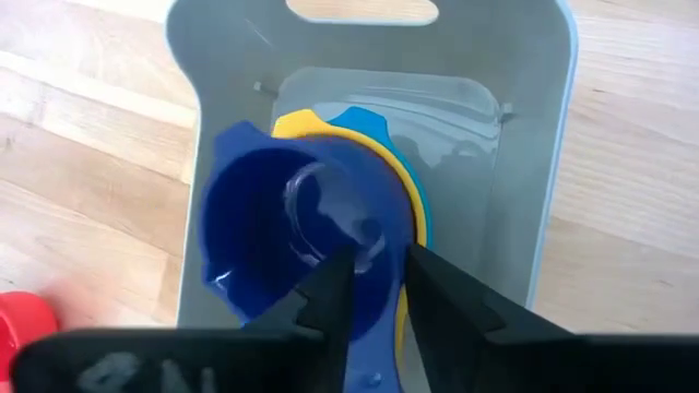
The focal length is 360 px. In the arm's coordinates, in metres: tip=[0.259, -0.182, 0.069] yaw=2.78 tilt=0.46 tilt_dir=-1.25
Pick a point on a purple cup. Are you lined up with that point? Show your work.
Purple cup: pixel (286, 236)
Going straight down, the gripper lands at: (416, 228)
Offset right in the image: about -0.042 m
Offset up in the image: about 0.002 m
Image right, in the arm's axes = (cos(yaw), sin(yaw)) = (cos(2.78), sin(2.78)) = (-0.935, 0.354)
Image up, in the arm's axes = (-sin(yaw), cos(yaw)) = (-0.354, -0.935)
Move = offset right * image right + offset up * image up = -0.042 * (-0.935, 0.354) + 0.002 * (-0.354, -0.935) = (0.039, -0.017) m
Goal = tip + move = (0.259, -0.182) + (0.039, -0.017) = (0.298, -0.199) m
Length of the move = sqrt(0.039^2 + (-0.017)^2) = 0.043 m
Lined up (within 0.02 m)? 0.043 >= 0.02, so no
